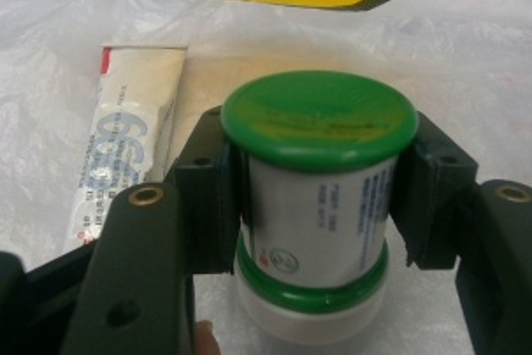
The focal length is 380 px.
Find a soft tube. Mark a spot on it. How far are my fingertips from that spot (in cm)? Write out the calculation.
Where the fingertips would meet: pixel (307, 143), depth ≈ 10.8 cm
Soft tube: pixel (123, 136), depth ≈ 12.0 cm
Ahead = object depth − fingertip depth = 12.0 − 10.8 = 1.2 cm
Right of the fingertips ≈ -5.7 cm
Down from the fingertips ≈ -0.3 cm
Distance = √(ahead² + right² + down²) = √(1.2² + (-5.7)² + (-0.3)²) = 5.8 cm
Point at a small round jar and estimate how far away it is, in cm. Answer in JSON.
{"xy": [316, 213], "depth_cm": 8.1}
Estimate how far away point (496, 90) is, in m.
0.16
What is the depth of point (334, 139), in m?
0.08
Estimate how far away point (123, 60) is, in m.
0.14
